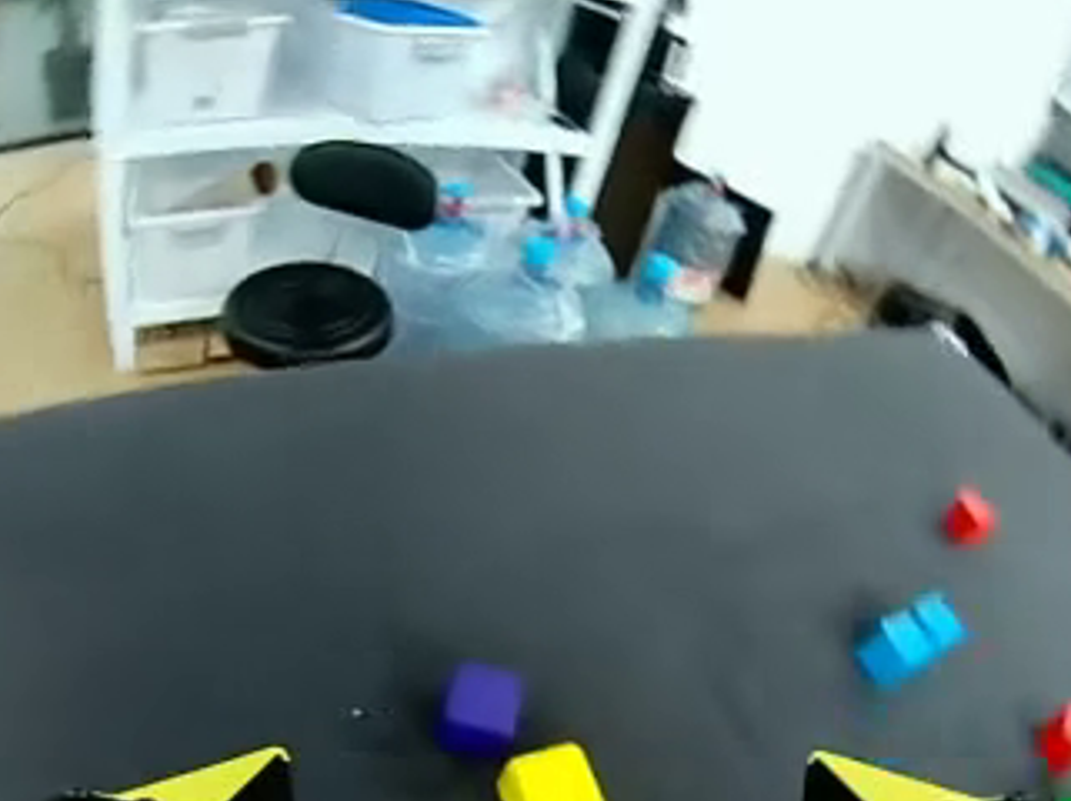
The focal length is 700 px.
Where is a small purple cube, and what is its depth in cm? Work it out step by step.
Pixel: (482, 715)
Endpoints: (474, 757), (487, 664)
Apparent span = sqrt((487 - 474)^2 + (757 - 664)^2) = 94 px
Actual span ≈ 4.0 cm
Depth = focal length * actual span / apparent span = 700 * 4.0 / 94 = 29.8 cm
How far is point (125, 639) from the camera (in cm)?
27.8
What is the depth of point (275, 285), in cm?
115.2
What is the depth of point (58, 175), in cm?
197.2
